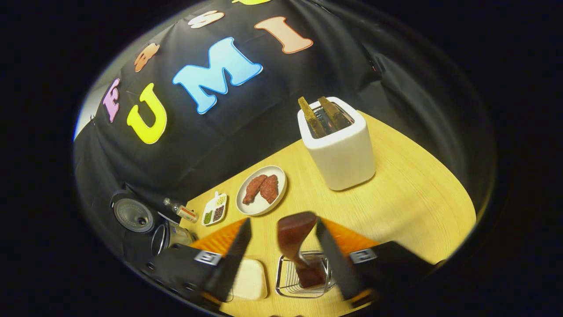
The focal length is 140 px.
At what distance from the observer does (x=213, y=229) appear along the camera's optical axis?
17.41 inches

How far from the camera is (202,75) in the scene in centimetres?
37.7

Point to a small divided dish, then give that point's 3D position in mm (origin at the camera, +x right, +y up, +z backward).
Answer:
(214, 209), at (-286, -227, -512)

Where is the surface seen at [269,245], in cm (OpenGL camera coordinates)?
(-3.3, -24.3, -30.2)

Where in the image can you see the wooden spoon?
[296,240]

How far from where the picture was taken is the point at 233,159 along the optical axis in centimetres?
61.7

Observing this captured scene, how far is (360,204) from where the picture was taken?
0.27 m

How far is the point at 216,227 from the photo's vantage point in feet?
1.46

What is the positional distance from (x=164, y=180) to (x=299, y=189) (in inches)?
30.21

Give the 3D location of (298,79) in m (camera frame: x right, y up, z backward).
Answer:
(0.063, 0.370, -0.463)

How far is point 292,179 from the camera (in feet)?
1.48

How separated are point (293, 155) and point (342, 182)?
28.3cm

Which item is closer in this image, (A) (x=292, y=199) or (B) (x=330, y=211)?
(B) (x=330, y=211)

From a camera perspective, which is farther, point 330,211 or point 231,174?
point 231,174

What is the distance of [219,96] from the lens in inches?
17.69

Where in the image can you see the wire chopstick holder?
(290, 284)

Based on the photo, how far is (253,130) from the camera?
55.3 centimetres

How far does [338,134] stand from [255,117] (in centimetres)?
39.3

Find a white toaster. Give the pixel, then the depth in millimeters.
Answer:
(337, 142), 224 millimeters

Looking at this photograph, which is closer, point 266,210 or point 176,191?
point 266,210

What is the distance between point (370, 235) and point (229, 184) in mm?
614
